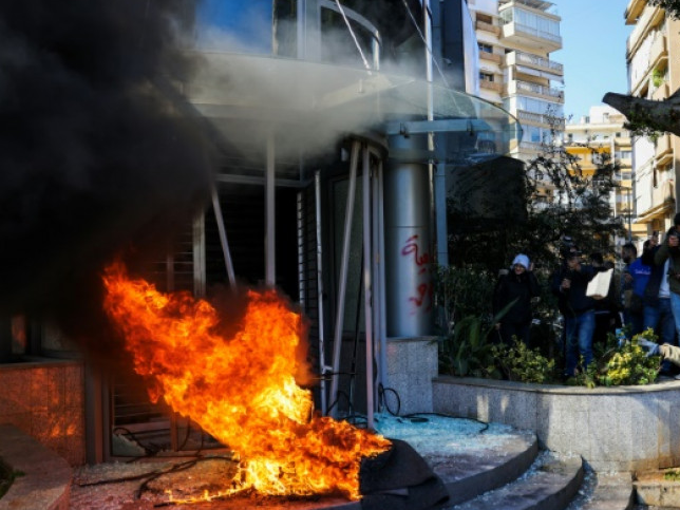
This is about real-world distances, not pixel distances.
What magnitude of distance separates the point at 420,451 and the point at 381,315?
177 centimetres

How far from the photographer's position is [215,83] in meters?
6.37

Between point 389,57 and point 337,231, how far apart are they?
319cm

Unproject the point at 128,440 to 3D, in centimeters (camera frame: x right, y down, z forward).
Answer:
(-192, 169, 695)

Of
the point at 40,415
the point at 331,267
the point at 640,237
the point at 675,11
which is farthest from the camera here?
the point at 640,237

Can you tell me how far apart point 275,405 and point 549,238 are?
30.6ft

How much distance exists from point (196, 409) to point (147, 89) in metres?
2.43

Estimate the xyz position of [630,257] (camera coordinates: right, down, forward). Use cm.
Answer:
(397, 3, 1004)

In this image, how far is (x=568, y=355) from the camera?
29.2 feet

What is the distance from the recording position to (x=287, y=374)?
601 centimetres

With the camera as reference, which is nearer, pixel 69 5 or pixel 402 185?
pixel 69 5

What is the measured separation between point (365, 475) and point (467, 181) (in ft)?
32.2

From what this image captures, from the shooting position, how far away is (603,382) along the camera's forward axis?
7.79m

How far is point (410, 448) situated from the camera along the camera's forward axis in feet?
18.8

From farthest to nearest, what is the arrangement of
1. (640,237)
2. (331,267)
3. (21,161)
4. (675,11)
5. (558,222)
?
(640,237) > (558,222) > (675,11) > (331,267) > (21,161)

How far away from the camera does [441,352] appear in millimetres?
9143

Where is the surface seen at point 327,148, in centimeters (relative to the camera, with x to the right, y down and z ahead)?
(-12, -111, 782)

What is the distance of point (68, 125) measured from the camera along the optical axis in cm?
489

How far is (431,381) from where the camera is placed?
28.4 feet

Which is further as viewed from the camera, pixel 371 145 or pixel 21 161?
pixel 371 145

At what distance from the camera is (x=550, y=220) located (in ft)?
46.0

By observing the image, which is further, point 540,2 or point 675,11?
point 540,2

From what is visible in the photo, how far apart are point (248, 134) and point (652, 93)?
128 feet
